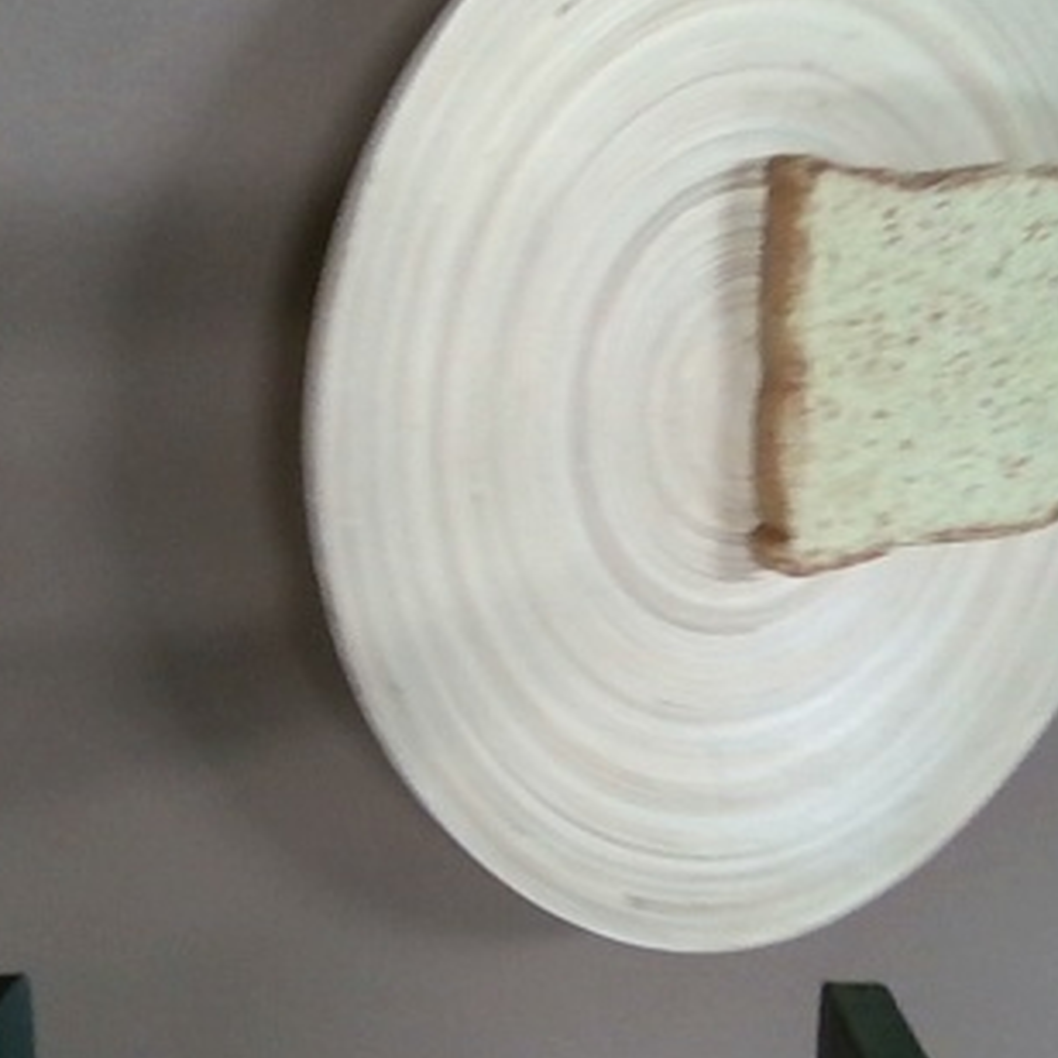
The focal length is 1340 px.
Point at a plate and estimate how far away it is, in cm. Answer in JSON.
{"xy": [699, 750], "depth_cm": 39.0}
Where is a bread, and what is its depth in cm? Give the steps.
Position in the image: (966, 328)
Edges: (963, 538), (980, 171)
Size in the image = √((980 − 963)² + (538 − 171)²) = 367 px
Actual size ≈ 10.8 cm
Distance = focal length × actual size / size in the image = 1340 × 10.8 / 367 = 39.4 cm
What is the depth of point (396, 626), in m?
0.31
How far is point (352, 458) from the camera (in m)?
0.30
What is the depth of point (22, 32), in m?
0.27
